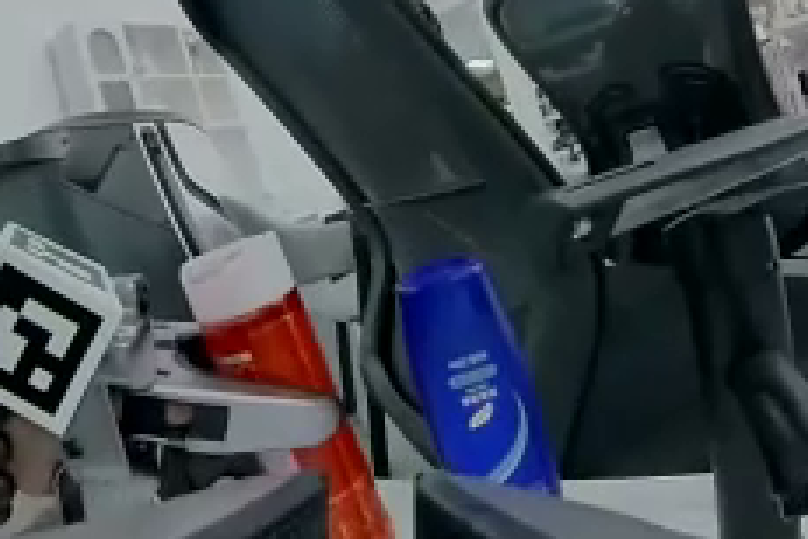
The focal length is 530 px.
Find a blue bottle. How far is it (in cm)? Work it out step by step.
Pixel: (477, 376)
Endpoints: (417, 399), (527, 367)
Size in the image = sqrt((527 - 417)**2 + (399 - 367)**2) = 115 px
Real size ~ 5.3 cm
Depth = focal length * real size / size in the image = 530 * 5.3 / 115 = 24.4 cm
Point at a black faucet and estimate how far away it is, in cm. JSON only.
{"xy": [778, 362], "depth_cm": 16.2}
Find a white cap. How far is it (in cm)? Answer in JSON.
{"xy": [239, 278], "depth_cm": 25.6}
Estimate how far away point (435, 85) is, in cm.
30.3
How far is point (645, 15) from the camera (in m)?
0.793
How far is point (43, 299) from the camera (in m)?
0.205
